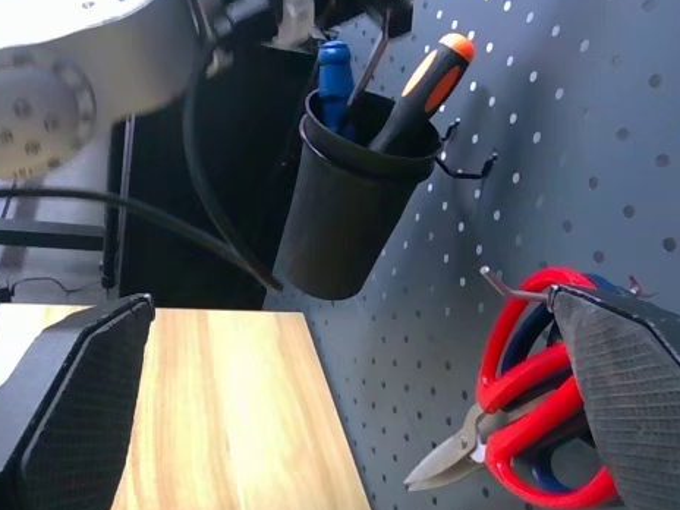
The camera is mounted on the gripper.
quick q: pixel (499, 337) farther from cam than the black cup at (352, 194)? no
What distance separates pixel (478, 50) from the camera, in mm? 358 millimetres
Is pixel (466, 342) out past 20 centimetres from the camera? yes
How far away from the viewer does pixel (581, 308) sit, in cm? 10.0 centimetres
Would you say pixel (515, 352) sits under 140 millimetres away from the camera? no
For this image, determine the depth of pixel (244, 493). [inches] 16.3 inches
